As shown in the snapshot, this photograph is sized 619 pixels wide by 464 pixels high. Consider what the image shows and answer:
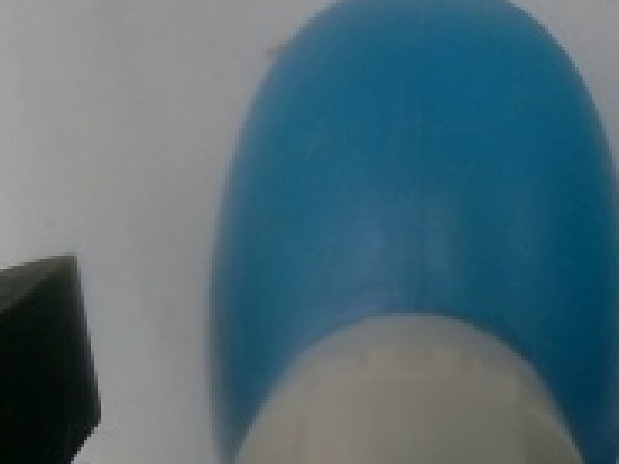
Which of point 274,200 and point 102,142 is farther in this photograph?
point 102,142

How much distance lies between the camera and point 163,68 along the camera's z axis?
0.801 ft

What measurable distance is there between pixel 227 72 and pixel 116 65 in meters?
0.037

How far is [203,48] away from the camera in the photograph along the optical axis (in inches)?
9.48

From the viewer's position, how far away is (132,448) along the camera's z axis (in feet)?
0.919

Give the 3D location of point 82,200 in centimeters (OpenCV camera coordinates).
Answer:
(-7.7, -1.1, 25.9)

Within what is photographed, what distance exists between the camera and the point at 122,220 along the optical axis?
25.9 centimetres

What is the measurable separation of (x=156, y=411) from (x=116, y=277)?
53 millimetres

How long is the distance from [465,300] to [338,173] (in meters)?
0.019

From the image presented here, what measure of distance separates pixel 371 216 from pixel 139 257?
0.197m

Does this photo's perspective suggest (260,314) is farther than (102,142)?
No

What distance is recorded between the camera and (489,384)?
6.0 centimetres

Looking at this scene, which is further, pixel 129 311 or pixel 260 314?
pixel 129 311

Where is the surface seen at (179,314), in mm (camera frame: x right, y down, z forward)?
(-45, 29, 264)

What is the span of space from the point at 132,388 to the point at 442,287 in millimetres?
222

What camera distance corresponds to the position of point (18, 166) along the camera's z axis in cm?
26.0

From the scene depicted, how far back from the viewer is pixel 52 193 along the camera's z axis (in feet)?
0.856

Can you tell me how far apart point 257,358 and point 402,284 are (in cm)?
1.9

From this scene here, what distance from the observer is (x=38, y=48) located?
0.818 ft

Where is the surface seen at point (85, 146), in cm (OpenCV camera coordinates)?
(-7.5, -2.9, 25.5)

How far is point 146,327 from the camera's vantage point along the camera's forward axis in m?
0.267
